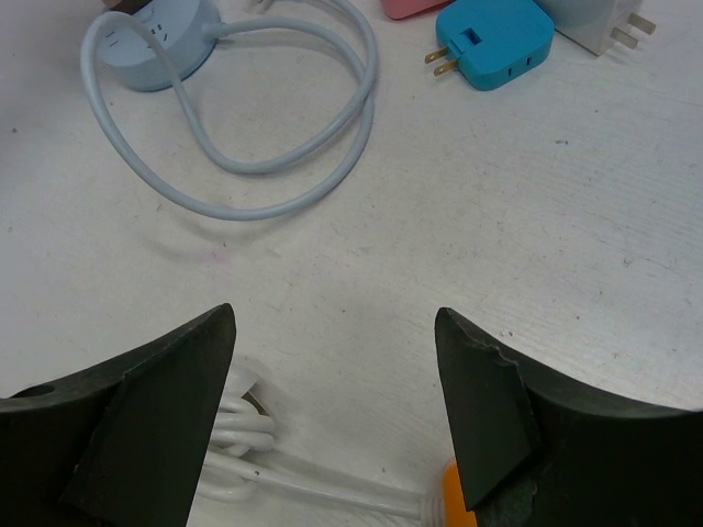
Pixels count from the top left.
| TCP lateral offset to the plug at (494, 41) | right: 9.3 cm |
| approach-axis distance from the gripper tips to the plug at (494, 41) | 19.3 cm |
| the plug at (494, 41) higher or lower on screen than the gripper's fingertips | higher |
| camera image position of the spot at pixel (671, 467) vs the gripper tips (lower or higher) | lower |
